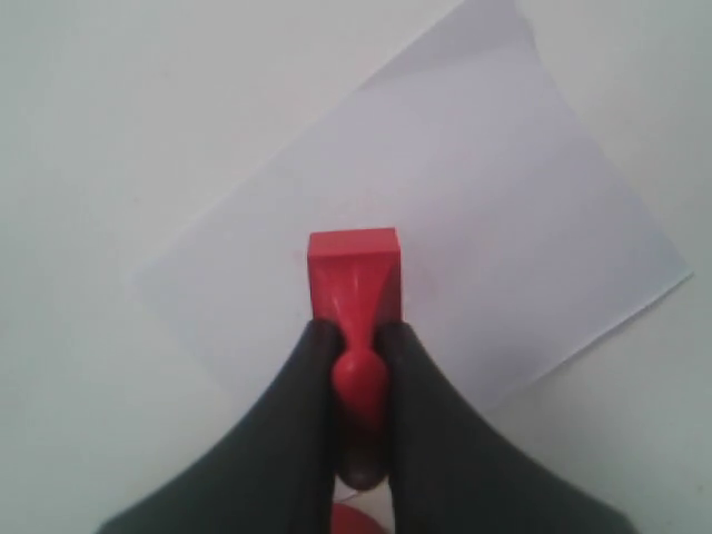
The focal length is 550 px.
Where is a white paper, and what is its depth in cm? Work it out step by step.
Location: (477, 190)
Edges: (310, 126), (515, 390)
Size in pixels = √((515 - 310)² + (390 - 126)²) = 334 px
True size ≈ 10.7 cm
Distance from the camera = focal length × true size / size in pixels = 550 × 10.7 / 334 = 17.6 cm
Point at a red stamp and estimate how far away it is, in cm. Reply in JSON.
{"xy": [353, 261], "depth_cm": 11.7}
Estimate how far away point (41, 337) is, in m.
0.185
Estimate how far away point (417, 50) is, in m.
0.163
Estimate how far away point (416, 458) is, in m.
0.075
